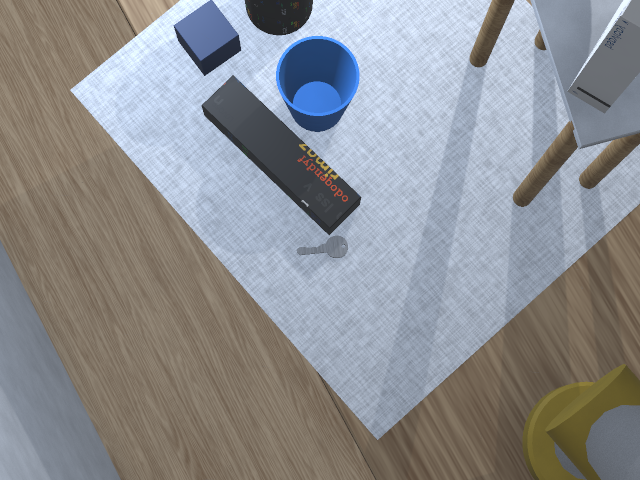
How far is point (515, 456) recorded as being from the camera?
1.17 meters

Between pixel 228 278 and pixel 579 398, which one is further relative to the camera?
pixel 228 278

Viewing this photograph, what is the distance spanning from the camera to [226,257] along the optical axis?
1206 millimetres

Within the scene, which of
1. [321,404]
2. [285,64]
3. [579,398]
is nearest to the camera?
[579,398]

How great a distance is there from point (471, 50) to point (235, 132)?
268mm

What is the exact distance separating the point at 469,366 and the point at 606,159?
0.25 m

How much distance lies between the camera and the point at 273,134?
46.91 inches

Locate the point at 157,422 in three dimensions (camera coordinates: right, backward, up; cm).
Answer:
(-25.8, -188.2, -29.0)

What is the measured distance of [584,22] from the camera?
96.1 cm

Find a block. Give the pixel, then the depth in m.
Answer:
[207, 37], 1.199 m

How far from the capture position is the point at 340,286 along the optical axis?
1202 millimetres

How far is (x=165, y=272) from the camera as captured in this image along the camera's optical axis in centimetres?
192.6

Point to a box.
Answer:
(281, 155)

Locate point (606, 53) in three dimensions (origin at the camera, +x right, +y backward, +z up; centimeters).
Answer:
(20.6, -84.9, 13.4)

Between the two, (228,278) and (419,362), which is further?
(228,278)

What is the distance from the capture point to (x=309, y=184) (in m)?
1.18

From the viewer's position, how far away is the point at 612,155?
1.10 m

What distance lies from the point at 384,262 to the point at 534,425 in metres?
0.22

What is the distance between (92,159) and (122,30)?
0.23m
